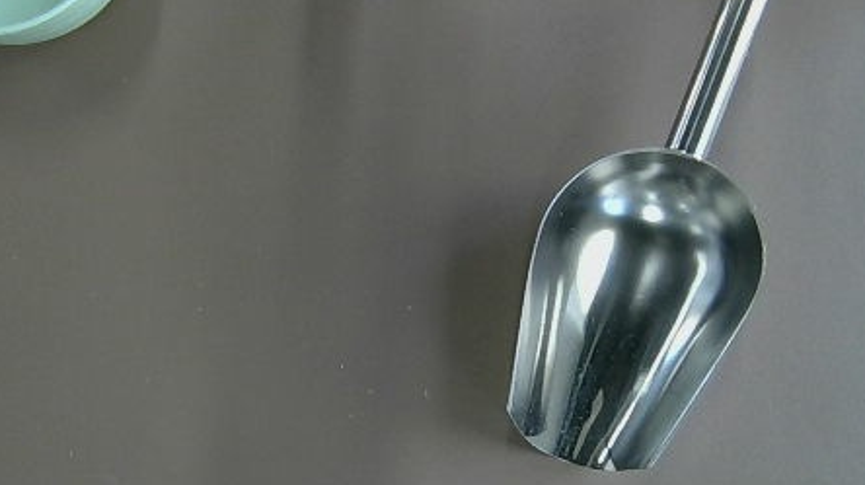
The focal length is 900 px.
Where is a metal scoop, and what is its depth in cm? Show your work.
Location: (649, 248)
Opposite edges: (591, 165), (762, 251)
Apparent size = sqrt((762 - 591)**2 + (251 - 165)**2) = 191 px
Actual size ~ 8.2 cm
Depth = focal length * actual size / apparent size = 900 * 8.2 / 191 = 38.6 cm
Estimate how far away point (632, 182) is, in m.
0.41
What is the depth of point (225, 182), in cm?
46.0
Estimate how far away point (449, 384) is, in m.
0.44
